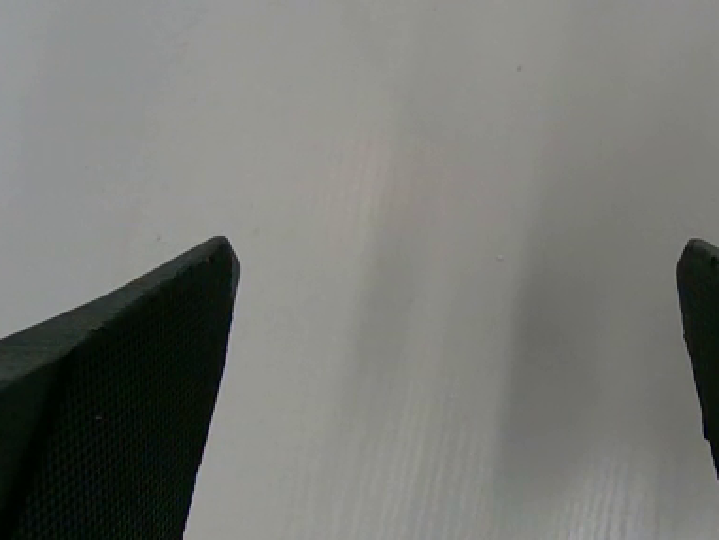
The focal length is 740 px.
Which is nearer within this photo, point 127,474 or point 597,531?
point 127,474

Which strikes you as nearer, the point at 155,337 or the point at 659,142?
the point at 155,337

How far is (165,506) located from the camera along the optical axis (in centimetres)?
11.7

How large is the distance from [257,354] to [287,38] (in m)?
0.15

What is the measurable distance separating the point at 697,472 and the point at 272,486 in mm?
160

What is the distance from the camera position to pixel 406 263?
0.954 ft

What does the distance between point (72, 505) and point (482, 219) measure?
0.21m

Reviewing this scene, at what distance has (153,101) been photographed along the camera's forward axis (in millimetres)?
381

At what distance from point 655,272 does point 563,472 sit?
0.07 metres

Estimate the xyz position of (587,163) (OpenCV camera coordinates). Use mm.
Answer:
(83, -39, 262)

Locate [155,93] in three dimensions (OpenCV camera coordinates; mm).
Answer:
(-102, -90, 382)

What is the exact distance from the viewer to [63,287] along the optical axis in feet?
1.27

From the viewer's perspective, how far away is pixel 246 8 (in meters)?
0.36

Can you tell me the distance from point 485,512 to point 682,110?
0.519ft

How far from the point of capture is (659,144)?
25.0 cm

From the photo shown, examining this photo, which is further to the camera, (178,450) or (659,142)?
(659,142)

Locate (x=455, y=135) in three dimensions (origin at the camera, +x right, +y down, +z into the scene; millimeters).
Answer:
(38, -54, 291)

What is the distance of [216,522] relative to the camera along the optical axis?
312mm

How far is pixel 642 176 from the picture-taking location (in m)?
0.25

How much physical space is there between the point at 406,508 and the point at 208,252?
169 mm

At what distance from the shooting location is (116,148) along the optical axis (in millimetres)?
386
